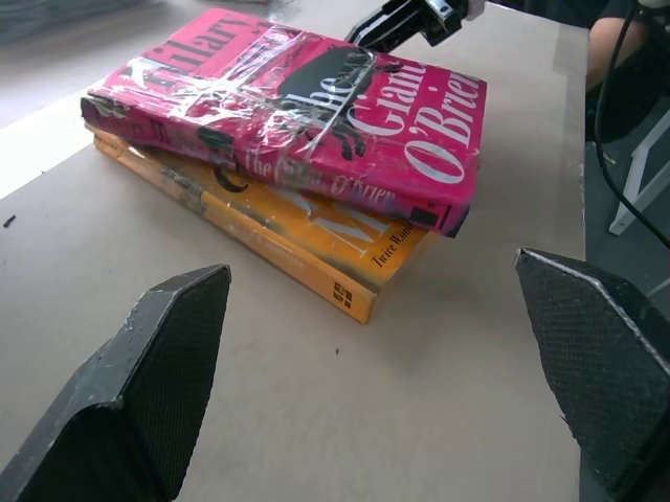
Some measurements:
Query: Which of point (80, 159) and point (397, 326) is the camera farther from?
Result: point (80, 159)
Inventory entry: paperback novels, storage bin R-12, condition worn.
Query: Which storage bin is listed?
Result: Bin R-12
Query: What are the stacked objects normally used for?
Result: Reading
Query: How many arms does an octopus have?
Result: An octopus has eight arms.
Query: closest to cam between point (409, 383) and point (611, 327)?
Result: point (611, 327)
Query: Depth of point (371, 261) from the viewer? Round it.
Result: approximately 22 cm
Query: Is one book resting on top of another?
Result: Yes, a pink book is lying on top of an orange one.
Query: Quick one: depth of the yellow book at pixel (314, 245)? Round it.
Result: approximately 22 cm
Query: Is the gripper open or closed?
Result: The gripper is open, with its two fingers spread wide apart.
